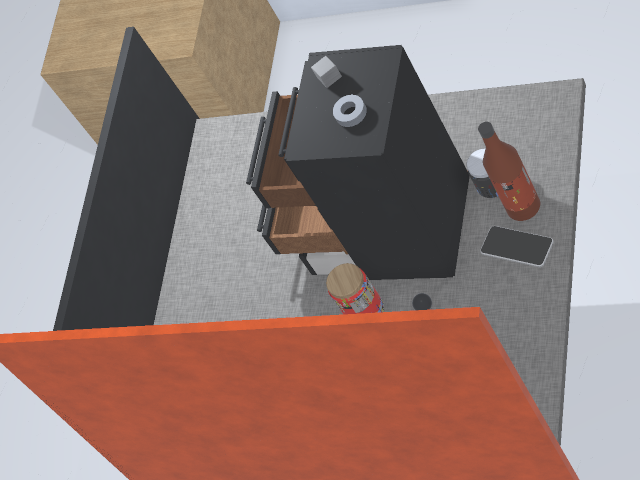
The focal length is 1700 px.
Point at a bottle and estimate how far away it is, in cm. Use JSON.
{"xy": [508, 176], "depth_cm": 351.6}
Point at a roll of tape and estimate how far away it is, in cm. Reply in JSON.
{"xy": [354, 115], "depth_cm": 331.9}
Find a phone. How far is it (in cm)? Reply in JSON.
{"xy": [517, 246], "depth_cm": 361.3}
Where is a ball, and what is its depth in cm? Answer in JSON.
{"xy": [422, 302], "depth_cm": 358.8}
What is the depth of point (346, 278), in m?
3.562
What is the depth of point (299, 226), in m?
3.728
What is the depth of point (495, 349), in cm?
296.9
